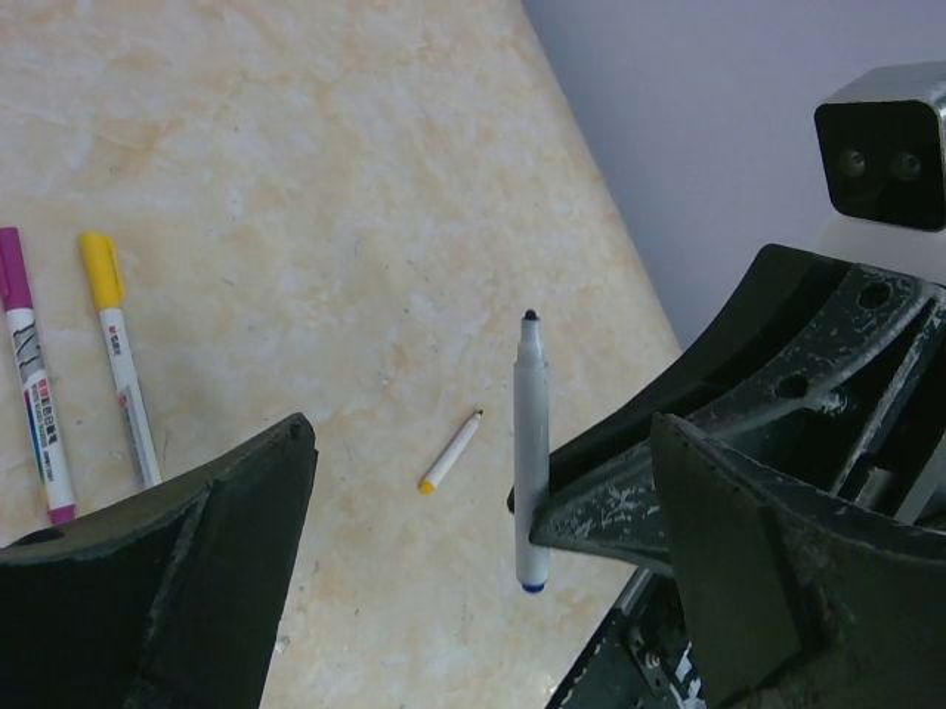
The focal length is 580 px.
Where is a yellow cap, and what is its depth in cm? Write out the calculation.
Position in the image: (99, 257)
Endpoints: (94, 233), (112, 306)
Size in pixels = √((112 − 94)² + (306 − 233)²) = 75 px
Actual size ≈ 3.9 cm
Distance = focal length × actual size / size in pixels = 580 × 3.9 / 75 = 30.2 cm
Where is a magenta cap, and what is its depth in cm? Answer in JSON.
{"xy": [15, 287], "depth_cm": 26.0}
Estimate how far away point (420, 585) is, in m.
0.375
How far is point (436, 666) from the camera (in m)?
0.366
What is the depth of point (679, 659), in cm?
52.2
